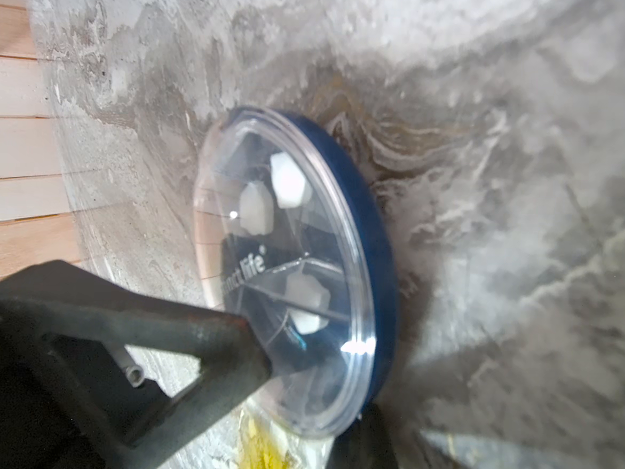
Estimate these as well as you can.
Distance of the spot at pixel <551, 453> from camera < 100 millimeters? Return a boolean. true
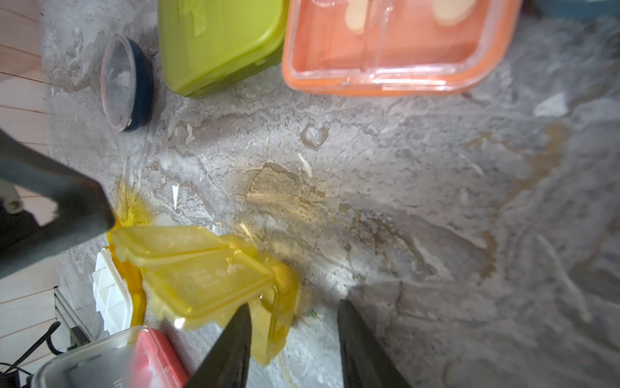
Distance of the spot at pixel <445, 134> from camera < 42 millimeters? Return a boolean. false
